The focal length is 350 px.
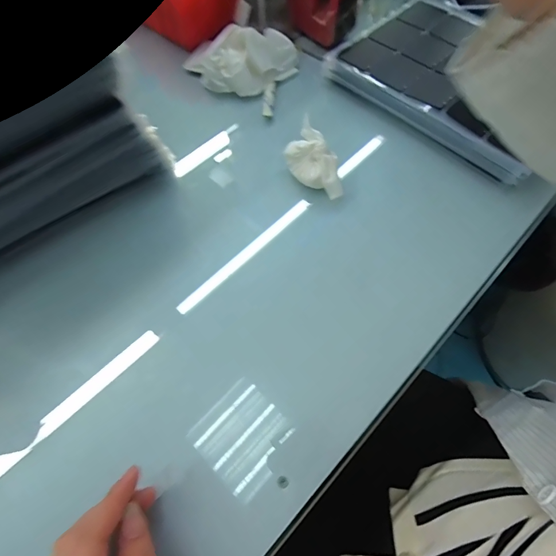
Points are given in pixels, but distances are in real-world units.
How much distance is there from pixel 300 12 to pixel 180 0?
0.537 feet

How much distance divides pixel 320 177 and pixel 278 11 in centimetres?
29.0

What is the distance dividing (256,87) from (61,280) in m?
0.389

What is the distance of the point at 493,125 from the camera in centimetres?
26.2

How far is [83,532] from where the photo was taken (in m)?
0.204

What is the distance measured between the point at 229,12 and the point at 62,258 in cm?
41.6

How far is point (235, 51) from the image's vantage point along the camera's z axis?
0.450 meters

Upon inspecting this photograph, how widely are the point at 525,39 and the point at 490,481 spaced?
1.145 feet

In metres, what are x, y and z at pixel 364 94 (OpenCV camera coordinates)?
(0.106, -0.226, 0.433)

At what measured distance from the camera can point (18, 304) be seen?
465mm

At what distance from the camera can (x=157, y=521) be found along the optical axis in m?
0.243

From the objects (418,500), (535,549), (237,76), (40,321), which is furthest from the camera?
(40,321)

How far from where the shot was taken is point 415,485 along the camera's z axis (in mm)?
352

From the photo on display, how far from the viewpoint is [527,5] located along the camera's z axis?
18.3cm

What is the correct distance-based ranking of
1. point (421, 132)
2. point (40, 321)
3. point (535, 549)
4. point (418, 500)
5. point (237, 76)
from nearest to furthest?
point (535, 549) < point (418, 500) < point (421, 132) < point (237, 76) < point (40, 321)

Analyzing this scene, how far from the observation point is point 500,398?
1.316 feet

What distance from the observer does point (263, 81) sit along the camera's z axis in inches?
17.91

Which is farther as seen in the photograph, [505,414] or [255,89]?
[255,89]

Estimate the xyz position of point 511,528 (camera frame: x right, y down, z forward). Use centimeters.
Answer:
(18.8, 20.1, 28.4)

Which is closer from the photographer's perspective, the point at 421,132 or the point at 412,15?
the point at 421,132

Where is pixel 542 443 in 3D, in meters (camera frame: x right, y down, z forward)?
(0.228, 0.142, 0.304)

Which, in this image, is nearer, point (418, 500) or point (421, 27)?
point (418, 500)

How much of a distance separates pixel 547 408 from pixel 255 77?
19.52 inches
